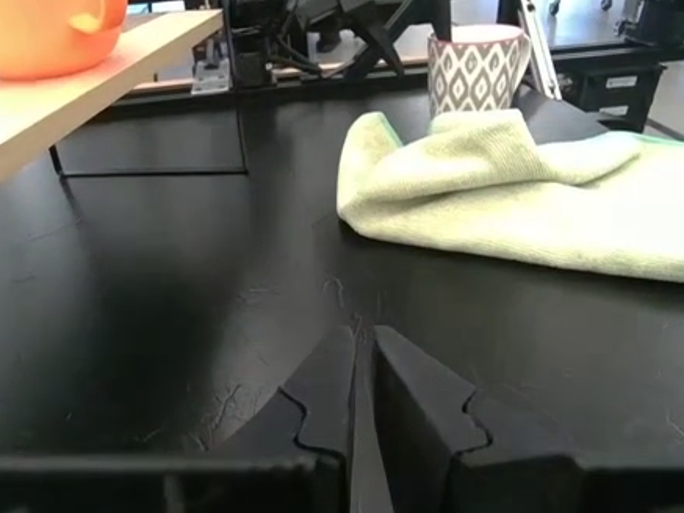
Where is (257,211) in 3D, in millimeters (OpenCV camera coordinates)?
(-73, -38, 429)

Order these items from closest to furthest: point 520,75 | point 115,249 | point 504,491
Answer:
point 504,491, point 115,249, point 520,75

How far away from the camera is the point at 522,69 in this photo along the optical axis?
0.486 meters

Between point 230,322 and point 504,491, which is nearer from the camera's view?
point 504,491

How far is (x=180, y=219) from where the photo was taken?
424 mm

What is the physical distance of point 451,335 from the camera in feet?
0.981

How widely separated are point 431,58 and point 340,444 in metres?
0.478

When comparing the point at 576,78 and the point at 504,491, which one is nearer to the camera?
the point at 504,491

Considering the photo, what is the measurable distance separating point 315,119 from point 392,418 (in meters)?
0.565

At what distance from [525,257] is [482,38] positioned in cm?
22.5

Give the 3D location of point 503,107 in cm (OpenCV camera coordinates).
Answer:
(15.1, -14.0, 48.5)

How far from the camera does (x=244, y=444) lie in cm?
5.9

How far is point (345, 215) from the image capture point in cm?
38.3

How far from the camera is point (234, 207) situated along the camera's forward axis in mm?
439

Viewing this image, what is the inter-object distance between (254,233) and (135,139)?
280 millimetres

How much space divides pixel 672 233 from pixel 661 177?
12.2cm

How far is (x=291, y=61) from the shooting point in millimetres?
715

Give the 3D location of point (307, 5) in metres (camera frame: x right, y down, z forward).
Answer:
(-0.031, -0.225, 0.453)

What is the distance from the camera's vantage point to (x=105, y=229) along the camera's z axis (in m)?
0.416

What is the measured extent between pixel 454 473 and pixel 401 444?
0.071 ft

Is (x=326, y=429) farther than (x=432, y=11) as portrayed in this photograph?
No

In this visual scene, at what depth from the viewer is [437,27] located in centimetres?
48.3

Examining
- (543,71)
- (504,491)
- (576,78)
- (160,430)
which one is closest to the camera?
(504,491)
